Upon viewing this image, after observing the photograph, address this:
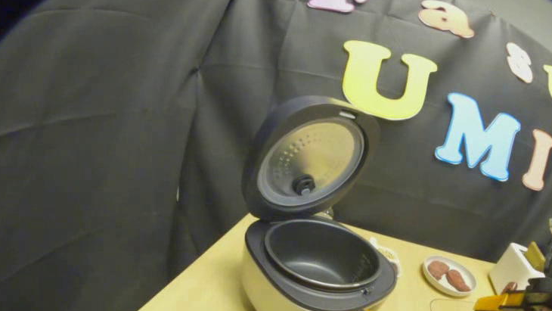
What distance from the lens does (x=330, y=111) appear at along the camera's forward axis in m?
0.394

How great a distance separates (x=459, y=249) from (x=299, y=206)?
3.096 ft

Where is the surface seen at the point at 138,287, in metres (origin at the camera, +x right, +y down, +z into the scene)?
(-0.651, 0.622, 0.800)

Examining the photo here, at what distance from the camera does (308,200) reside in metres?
0.527

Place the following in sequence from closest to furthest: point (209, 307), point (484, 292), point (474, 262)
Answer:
point (209, 307) → point (484, 292) → point (474, 262)

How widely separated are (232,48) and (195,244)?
1141mm

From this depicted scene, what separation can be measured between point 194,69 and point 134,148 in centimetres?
47.5

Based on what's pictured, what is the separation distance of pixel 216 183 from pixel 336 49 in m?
0.859

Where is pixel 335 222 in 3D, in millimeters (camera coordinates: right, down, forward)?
(140, 178, 535)

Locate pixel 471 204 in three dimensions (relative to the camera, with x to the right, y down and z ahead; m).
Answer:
(0.860, 0.195, 0.789)

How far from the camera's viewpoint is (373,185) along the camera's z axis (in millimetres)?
907

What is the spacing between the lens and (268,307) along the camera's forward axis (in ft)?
1.067

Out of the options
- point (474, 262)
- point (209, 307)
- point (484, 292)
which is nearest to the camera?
point (209, 307)

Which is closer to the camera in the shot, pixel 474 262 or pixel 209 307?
pixel 209 307

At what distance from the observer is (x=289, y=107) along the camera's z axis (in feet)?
1.271

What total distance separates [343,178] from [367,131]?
0.155 m

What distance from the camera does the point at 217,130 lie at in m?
1.064

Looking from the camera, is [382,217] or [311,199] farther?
[382,217]

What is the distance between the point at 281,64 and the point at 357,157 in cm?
66.4

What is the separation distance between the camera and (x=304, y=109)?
0.377m

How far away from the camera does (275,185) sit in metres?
0.479

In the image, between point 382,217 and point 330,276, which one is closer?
point 330,276

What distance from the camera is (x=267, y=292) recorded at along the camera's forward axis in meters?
0.328
